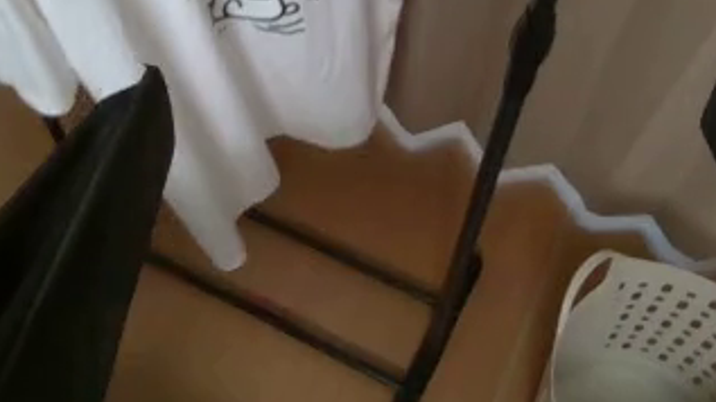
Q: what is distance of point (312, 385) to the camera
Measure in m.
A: About 1.226 metres
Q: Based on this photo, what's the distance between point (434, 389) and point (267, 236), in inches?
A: About 15.6 inches
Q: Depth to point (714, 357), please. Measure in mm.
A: About 1149 millimetres
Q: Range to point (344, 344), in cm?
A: About 124.5 centimetres
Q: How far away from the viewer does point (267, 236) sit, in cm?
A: About 133.6 centimetres
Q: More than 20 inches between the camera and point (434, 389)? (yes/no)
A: Yes
